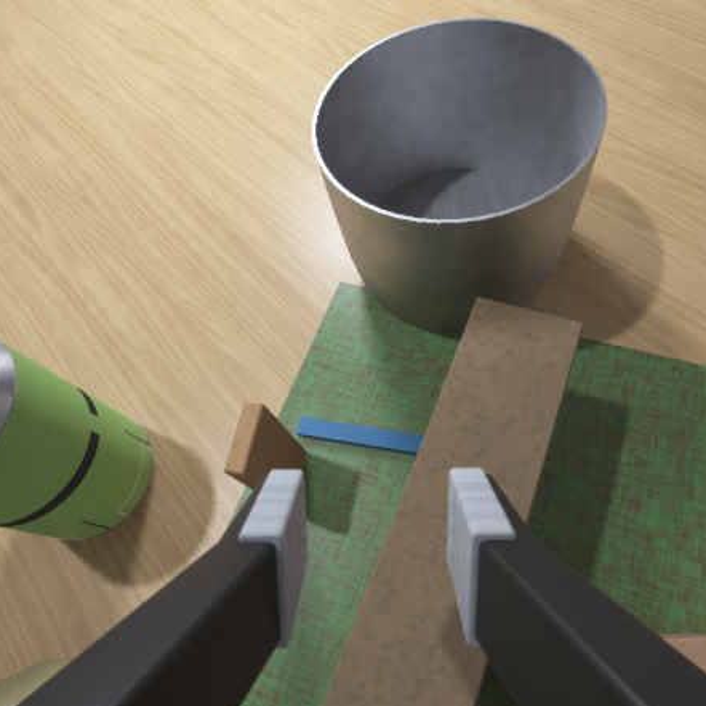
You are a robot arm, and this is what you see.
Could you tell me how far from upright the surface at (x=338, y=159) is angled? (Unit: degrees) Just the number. 2
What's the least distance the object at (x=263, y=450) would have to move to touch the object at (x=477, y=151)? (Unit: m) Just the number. 0.092
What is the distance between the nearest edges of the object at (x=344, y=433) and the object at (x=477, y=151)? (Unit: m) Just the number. 0.066
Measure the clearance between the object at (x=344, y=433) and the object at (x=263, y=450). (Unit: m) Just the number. 0.008
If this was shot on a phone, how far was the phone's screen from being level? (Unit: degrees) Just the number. 30
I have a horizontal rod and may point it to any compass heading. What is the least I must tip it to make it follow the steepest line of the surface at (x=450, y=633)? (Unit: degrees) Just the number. 0
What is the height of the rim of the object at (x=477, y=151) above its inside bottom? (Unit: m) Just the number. 0.093
